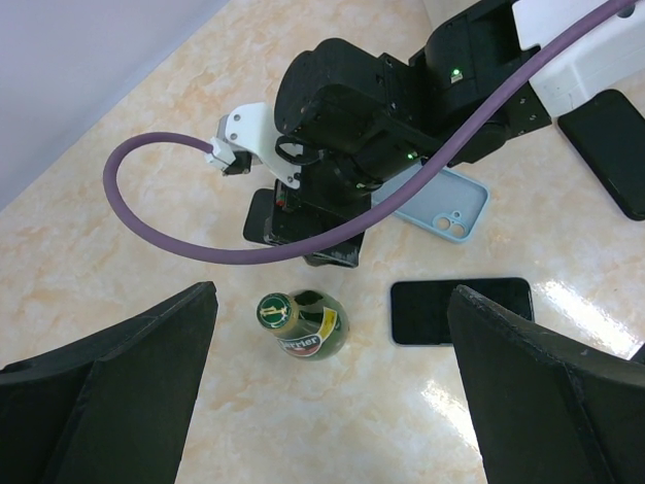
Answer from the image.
### Along the viewing direction, how far away is the spot at (486, 153)?
[1] 26 cm
[2] 53 cm
[1] 26 cm

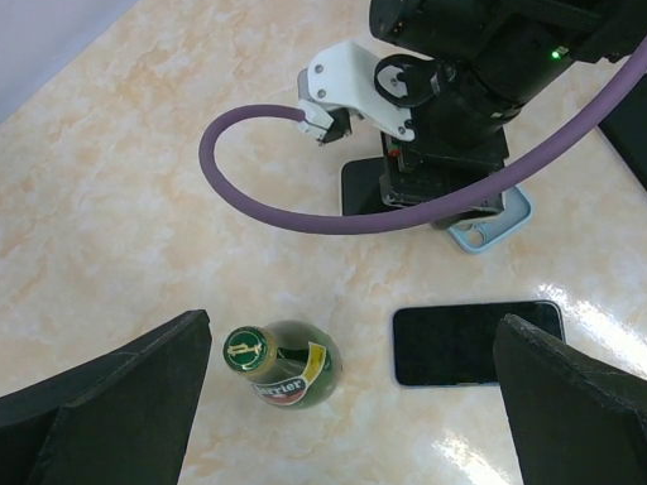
### Along the viewing direction, how far away is the spot at (562, 445)?
[1] 10 cm
[2] 17 cm
[1] 10 cm

